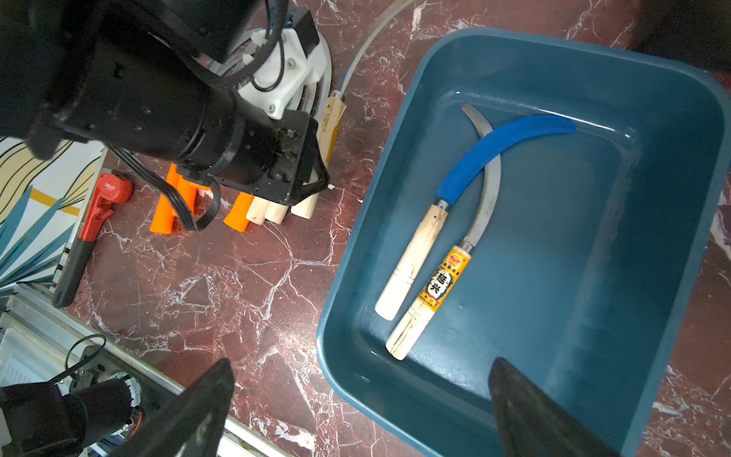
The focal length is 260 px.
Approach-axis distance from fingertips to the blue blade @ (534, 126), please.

~9.3 in

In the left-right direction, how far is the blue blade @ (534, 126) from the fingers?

7.5 in right

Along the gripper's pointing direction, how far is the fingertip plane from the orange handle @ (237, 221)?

~9.7 in

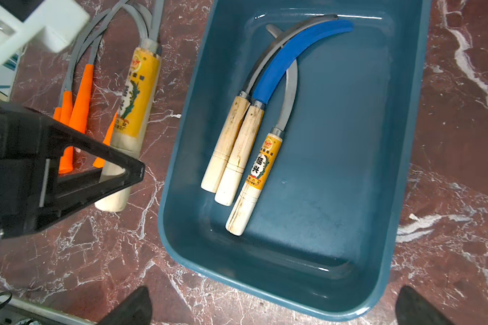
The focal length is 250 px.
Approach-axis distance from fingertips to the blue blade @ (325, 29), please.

~12.2 in

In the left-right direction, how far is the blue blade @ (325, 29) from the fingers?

2.8 in right

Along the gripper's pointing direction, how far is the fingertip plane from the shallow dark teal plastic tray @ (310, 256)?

~6.1 in

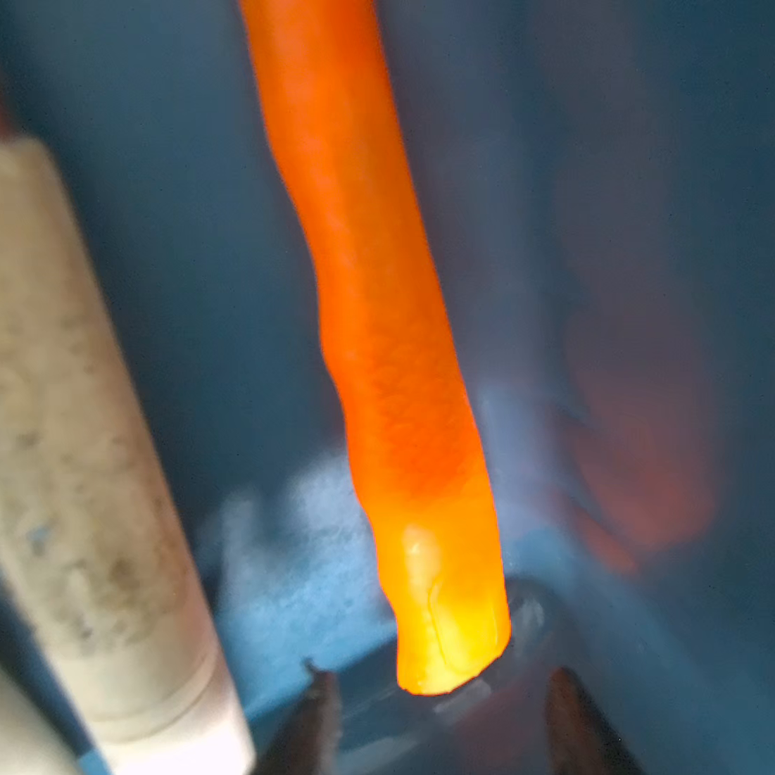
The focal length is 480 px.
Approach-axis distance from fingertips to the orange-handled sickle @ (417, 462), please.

~0.5 in

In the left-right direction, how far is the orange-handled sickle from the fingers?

0.2 in left

